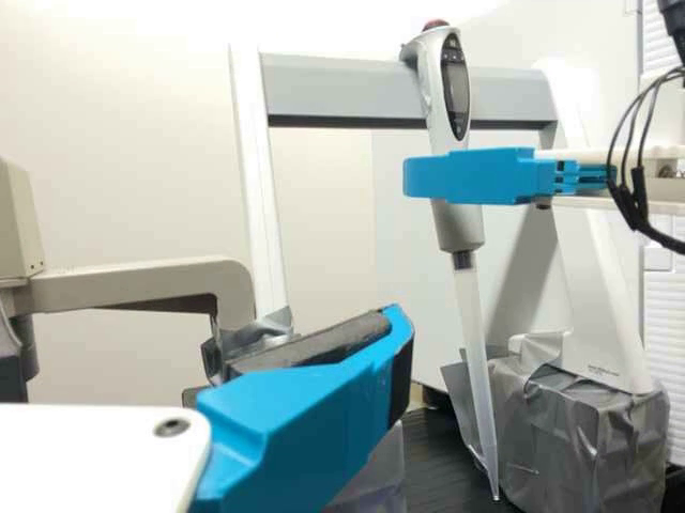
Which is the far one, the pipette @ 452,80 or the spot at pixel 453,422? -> The spot at pixel 453,422 is deeper.
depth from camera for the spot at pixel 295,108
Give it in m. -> Around 0.335 metres.
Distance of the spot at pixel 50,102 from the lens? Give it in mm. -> Roughly 714 millimetres from the viewpoint.
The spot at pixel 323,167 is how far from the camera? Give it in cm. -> 87.0 centimetres, roughly.
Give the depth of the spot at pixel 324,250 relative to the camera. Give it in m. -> Depth: 0.875 metres.
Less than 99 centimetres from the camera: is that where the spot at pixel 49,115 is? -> yep
